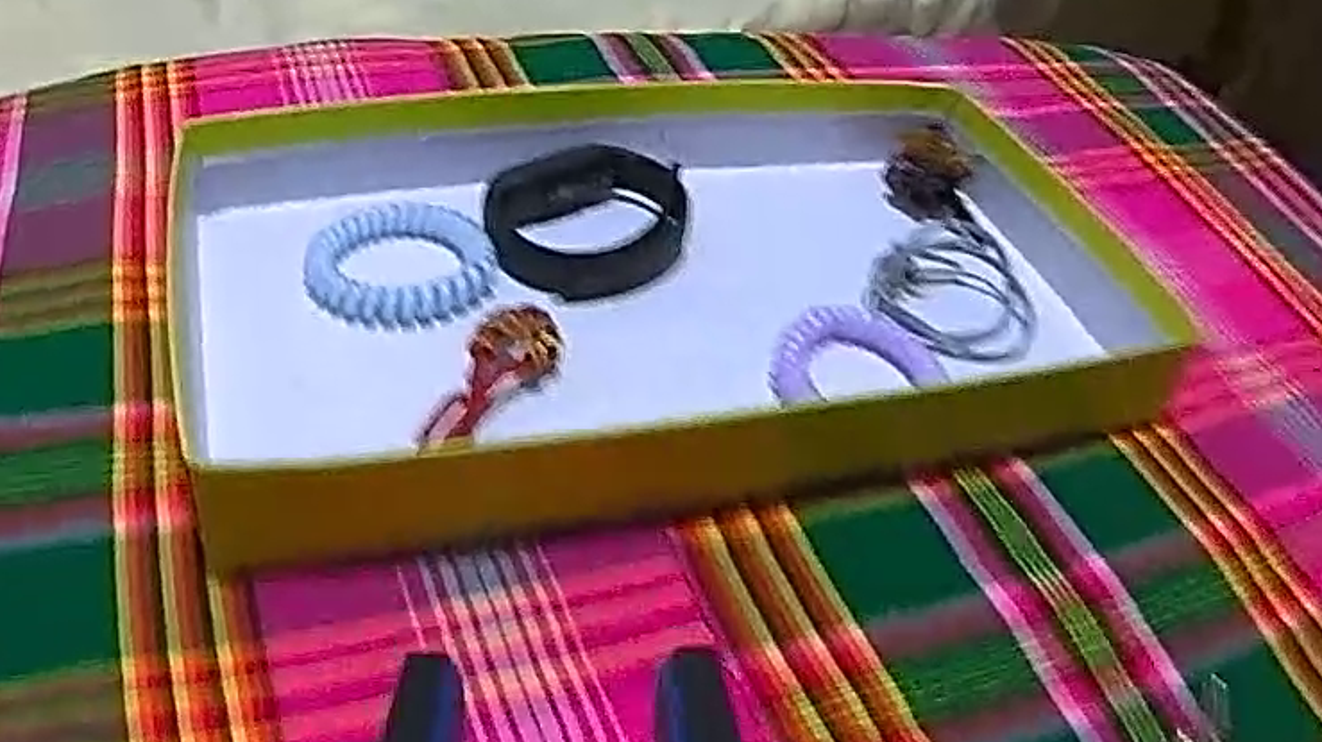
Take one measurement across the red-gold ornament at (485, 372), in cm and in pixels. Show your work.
Physical span ~ 4.3 cm
Endpoints: (427, 415), (554, 322)
Span in the image = sqrt((554 - 427)**2 + (415 - 322)**2) = 157 px
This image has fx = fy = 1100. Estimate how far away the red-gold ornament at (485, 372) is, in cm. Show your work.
Depth = focal length * physical span / span in the image = 1100 * 4.3 / 157 = 30.1 cm
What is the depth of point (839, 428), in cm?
25.5
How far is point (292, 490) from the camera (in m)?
0.221
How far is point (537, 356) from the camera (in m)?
0.285
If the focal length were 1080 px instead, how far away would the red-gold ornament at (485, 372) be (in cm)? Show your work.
Depth = focal length * physical span / span in the image = 1080 * 4.3 / 157 = 29.6 cm
